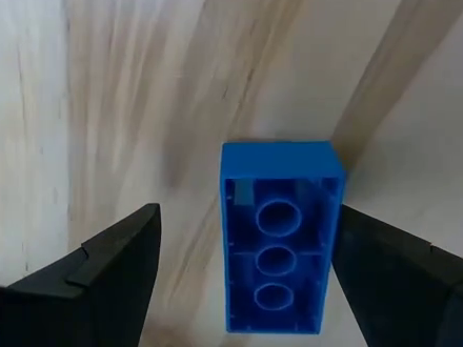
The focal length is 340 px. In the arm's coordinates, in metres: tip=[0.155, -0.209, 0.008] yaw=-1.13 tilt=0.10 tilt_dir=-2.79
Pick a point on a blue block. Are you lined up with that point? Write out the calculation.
Blue block: at (283, 177)
Going straight down, the gripper lands at: (242, 220)
Gap right in the picture ≈ 0.011 m
Gap up in the picture ≈ 0.020 m
Picture right, in the arm's axes = (cos(yaw), sin(yaw)) = (cos(-1.13), sin(-1.13)) = (0.427, -0.904)
Picture up, in the arm's axes = (-sin(yaw), cos(yaw)) = (0.904, 0.427)
Move = gap right · picture right + gap up · picture up = 0.011 · (0.427, -0.904) + 0.020 · (0.904, 0.427) = (0.023, -0.001) m
Target = tip + move = (0.155, -0.209) + (0.023, -0.001) = (0.178, -0.210) m
Distance to move = √(0.023² + (-0.001)²) = 0.023 m
Lined up (within 0.02 m)? 0.023 ≥ 0.02, so no
